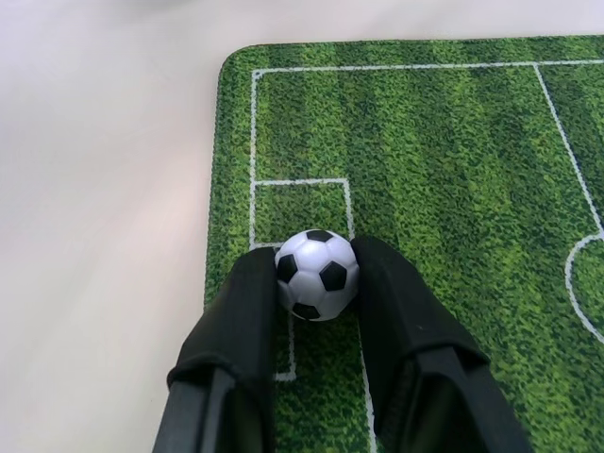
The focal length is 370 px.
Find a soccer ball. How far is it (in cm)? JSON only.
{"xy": [317, 268], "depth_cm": 8.3}
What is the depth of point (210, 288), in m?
0.104
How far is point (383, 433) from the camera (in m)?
0.069
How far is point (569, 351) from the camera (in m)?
0.099
